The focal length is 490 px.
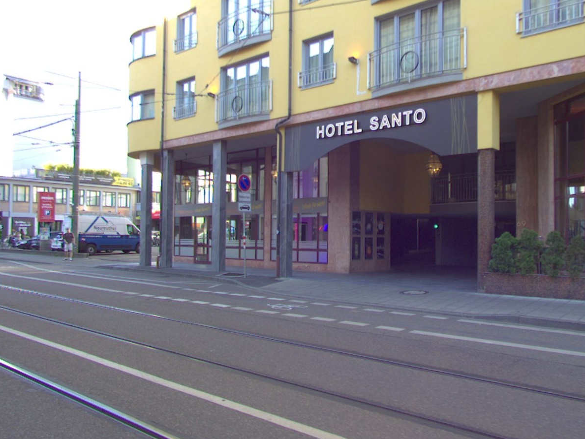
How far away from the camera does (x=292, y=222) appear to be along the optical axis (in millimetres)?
16670

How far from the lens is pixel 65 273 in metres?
22.2

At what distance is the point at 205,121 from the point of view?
760 inches

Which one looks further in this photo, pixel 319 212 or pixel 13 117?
pixel 13 117

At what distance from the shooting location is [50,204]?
35367 mm

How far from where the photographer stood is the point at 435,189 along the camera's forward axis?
20.0m

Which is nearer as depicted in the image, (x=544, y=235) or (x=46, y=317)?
(x=46, y=317)

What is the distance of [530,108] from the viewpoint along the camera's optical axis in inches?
534

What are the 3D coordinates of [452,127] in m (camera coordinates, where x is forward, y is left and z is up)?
(12.43, -4.15, 2.31)

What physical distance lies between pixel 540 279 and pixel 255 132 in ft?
34.6

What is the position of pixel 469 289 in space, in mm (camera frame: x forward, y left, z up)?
(13346, -4925, -1894)

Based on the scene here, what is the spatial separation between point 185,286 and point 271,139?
610 cm

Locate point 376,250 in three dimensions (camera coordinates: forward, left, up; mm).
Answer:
(19332, -3342, -1186)

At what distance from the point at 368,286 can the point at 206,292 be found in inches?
189

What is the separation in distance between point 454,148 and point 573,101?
3.18 meters

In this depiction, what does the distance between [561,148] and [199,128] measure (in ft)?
42.5

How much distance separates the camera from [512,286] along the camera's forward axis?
1125cm

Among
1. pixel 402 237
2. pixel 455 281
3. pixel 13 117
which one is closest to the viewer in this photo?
pixel 455 281

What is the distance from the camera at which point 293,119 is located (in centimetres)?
1616

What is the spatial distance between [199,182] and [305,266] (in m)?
9.99

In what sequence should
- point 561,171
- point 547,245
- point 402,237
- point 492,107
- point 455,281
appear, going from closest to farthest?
point 547,245, point 492,107, point 561,171, point 455,281, point 402,237

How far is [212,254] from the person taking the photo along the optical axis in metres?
19.0

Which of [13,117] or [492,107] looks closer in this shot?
[492,107]
